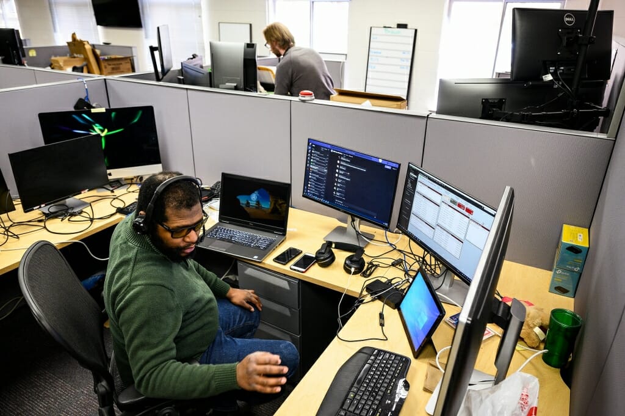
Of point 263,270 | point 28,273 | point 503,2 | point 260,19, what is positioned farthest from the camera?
point 260,19

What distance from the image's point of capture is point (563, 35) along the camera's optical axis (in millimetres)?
1846

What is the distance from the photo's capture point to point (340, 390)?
3.76 ft

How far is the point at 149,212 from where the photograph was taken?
1.15 meters

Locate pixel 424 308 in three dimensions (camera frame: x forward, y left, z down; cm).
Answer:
(126, -34, 31)

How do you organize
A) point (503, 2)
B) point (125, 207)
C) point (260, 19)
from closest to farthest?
point (125, 207) → point (503, 2) → point (260, 19)

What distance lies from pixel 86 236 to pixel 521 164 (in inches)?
78.2

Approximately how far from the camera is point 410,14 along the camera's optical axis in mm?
4781

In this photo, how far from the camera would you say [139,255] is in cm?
119

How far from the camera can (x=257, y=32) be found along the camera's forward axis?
603cm

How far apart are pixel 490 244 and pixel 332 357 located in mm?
670

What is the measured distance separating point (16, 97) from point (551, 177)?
2667mm

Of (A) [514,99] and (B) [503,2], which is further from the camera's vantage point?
(B) [503,2]

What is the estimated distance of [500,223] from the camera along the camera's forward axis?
912 millimetres

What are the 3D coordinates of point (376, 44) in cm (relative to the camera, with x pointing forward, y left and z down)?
(508, -79, -200)

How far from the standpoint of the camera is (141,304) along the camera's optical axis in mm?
1130

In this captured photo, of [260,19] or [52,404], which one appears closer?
[52,404]

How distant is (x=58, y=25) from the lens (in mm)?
7828

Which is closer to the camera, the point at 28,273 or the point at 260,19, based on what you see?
the point at 28,273

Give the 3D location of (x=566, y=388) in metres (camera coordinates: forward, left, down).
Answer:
(1.16, -0.72, 0.51)

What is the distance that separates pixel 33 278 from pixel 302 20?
5494 millimetres

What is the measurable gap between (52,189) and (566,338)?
2.28 metres

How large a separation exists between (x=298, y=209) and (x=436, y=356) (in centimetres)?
125
